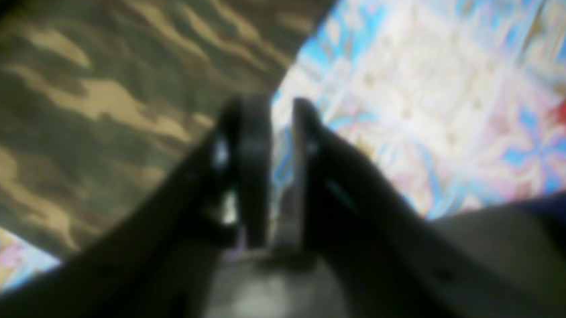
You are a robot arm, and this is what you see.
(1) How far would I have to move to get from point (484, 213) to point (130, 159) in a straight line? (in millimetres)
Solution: 208 mm
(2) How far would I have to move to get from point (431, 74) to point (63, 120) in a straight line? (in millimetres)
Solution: 221 mm
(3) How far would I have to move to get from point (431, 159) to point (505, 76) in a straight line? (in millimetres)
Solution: 83 mm
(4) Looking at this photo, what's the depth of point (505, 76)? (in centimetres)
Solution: 24.5 cm
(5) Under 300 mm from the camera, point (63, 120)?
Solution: Yep
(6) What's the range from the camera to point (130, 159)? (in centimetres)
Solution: 19.8 cm
